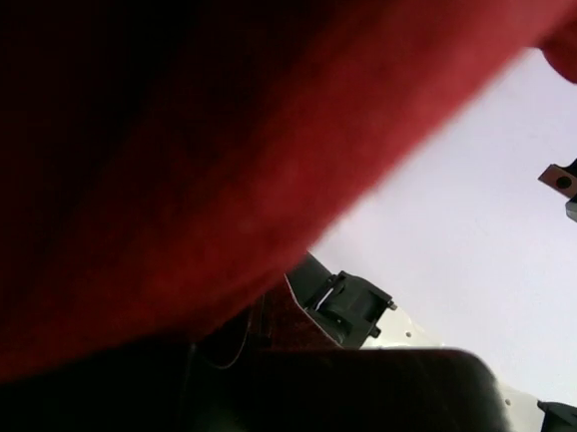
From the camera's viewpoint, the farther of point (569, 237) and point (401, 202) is point (401, 202).
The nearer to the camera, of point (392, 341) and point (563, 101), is point (392, 341).
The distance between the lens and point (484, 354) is 65 cm.
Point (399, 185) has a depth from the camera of 72 cm.
